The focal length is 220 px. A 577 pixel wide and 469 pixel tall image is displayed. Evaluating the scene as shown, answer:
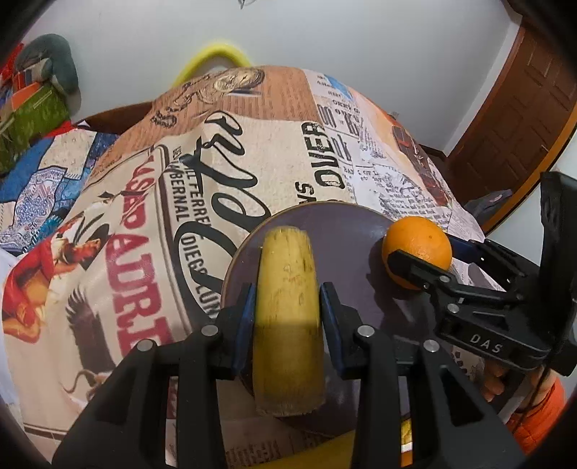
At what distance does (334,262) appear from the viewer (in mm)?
178

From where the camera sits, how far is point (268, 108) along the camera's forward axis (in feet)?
0.979

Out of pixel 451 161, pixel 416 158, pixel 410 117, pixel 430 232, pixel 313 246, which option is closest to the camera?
pixel 430 232

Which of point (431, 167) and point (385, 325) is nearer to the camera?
point (385, 325)

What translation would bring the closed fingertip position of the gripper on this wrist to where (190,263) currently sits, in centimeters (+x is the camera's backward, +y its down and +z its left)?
(-2.6, -1.1, 7.5)

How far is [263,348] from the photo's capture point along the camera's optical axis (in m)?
0.090

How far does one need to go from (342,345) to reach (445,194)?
370 millimetres

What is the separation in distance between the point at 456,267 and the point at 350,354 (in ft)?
0.738

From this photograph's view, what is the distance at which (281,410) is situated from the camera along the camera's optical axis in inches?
2.86

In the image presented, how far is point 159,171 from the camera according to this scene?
222 millimetres

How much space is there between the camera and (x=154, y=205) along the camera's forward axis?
0.159 m

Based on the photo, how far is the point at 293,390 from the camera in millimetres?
76

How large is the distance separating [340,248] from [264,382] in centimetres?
13.0

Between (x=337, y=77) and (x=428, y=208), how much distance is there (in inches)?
48.19

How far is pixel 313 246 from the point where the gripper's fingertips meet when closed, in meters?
0.059

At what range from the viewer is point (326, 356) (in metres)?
0.124

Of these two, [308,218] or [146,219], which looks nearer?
[146,219]

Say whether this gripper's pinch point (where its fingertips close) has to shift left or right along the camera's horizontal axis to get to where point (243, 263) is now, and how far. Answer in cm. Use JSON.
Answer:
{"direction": "left", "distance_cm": 3.2}

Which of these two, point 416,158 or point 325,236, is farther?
point 416,158

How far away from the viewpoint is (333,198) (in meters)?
0.243

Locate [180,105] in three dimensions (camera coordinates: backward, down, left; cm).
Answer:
(-31.2, -22.7, 19.3)

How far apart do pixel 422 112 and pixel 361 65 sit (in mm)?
725

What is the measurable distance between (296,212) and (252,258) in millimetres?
59

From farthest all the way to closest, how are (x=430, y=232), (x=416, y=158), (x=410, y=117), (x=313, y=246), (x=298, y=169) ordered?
1. (x=410, y=117)
2. (x=416, y=158)
3. (x=298, y=169)
4. (x=313, y=246)
5. (x=430, y=232)

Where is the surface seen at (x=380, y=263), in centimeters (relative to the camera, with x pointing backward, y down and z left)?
(-18.4, 2.7, -8.1)

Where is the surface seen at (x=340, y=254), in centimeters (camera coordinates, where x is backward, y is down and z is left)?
(-18.3, 1.8, -4.3)

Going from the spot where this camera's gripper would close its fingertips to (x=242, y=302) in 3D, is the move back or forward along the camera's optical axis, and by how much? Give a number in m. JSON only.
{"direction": "back", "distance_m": 0.032}
